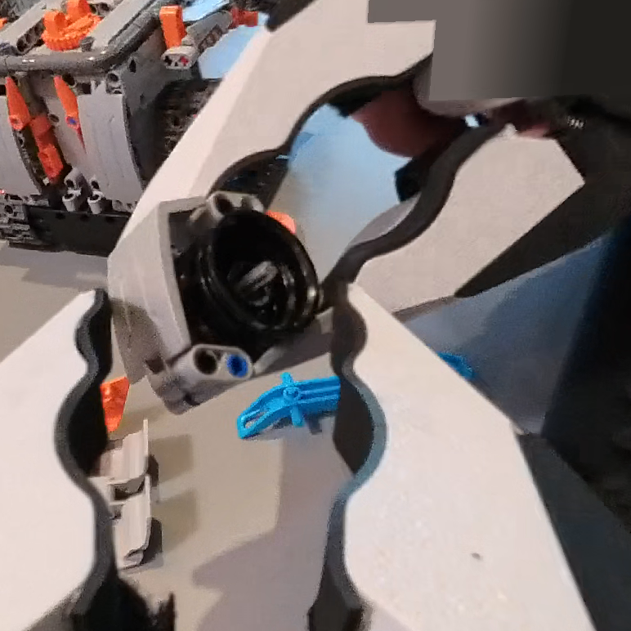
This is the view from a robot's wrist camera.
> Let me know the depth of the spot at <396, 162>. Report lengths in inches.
Roughly 16.0 inches from the viewpoint.
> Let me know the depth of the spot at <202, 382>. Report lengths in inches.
Roughly 5.2 inches from the viewpoint.
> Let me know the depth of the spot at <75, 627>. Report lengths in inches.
Roughly 2.5 inches from the viewpoint.
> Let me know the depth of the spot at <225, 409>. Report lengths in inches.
Roughly 11.2 inches from the viewpoint.
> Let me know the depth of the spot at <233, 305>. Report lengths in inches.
Roughly 5.3 inches from the viewpoint.
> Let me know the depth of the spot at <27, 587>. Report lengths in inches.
Roughly 2.6 inches from the viewpoint.
